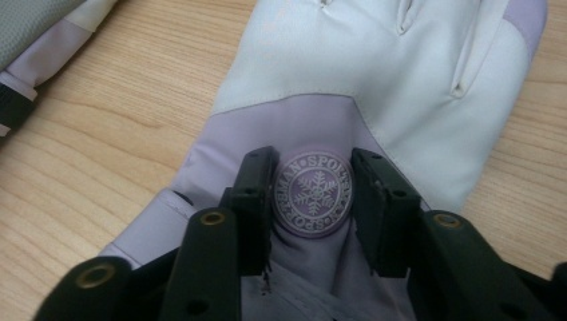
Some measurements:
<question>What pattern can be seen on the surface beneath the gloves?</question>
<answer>Wood grain</answer>
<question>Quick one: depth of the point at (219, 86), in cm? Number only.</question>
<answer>14.2</answer>
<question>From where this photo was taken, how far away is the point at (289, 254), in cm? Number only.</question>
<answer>8.9</answer>
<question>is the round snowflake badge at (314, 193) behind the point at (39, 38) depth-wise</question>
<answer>No.</answer>
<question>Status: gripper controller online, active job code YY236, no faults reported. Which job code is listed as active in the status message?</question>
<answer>The active job code is YY236.</answer>
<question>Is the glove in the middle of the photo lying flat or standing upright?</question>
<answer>Lying flat</answer>
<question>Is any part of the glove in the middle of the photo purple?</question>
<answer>Yes, it is</answer>
